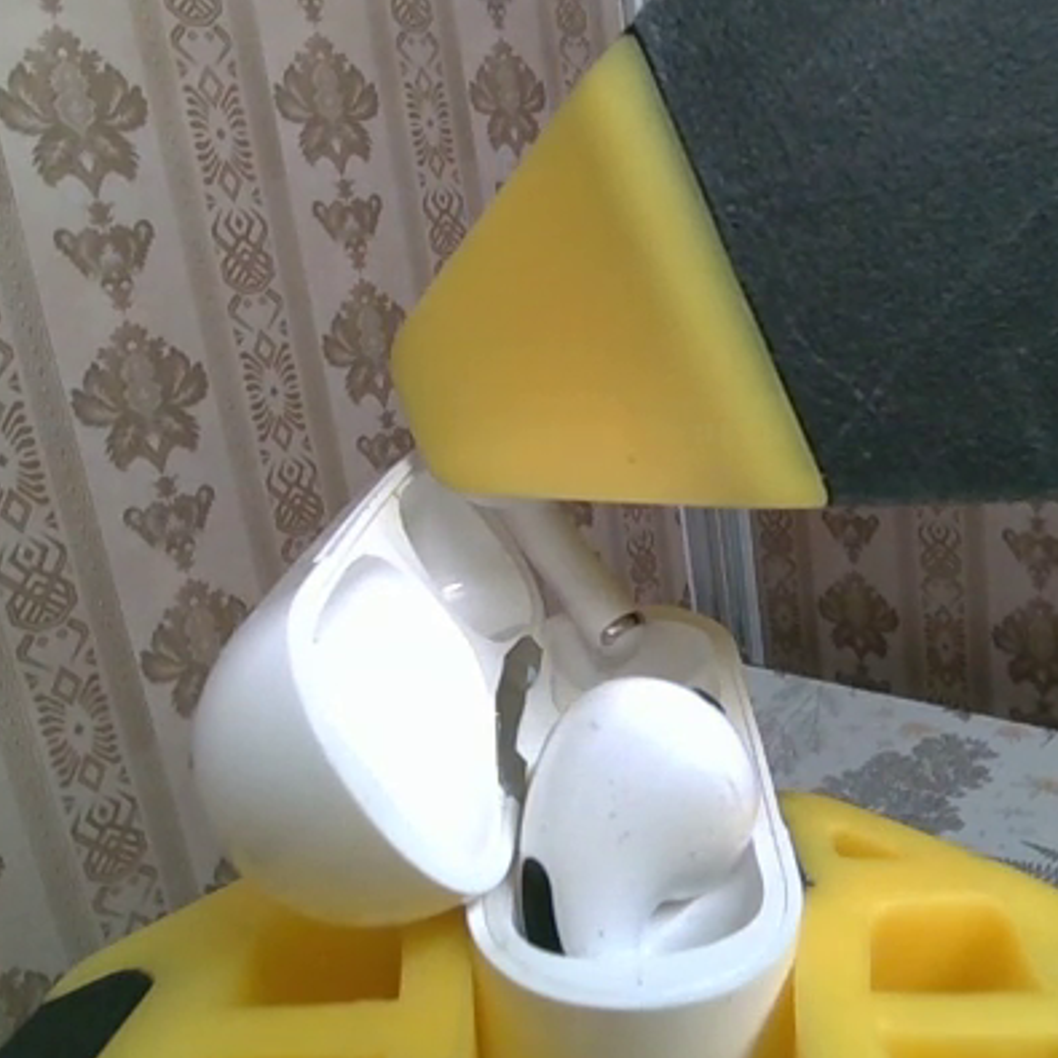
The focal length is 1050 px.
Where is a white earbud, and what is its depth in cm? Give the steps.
Pixel: (641, 802)
Edge pixels: (527, 793), (744, 853)
Apparent size = √((744 − 527)² + (853 − 793)²) = 225 px
True size ≈ 1.4 cm
Depth = focal length × true size / apparent size = 1050 × 1.4 / 225 = 6.5 cm
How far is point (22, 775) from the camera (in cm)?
48.1
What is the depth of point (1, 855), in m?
0.48
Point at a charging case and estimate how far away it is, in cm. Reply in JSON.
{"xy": [349, 775], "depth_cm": 5.5}
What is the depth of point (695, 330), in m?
0.07
